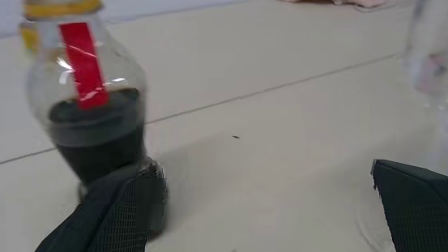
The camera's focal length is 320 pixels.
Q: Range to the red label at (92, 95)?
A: Approximately 15.3 centimeters.
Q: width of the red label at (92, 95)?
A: 1.2 centimeters wide.
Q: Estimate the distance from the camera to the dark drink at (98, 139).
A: The camera is 16.1 centimeters from the dark drink at (98, 139).
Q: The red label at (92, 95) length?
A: Roughly 3.9 centimeters.
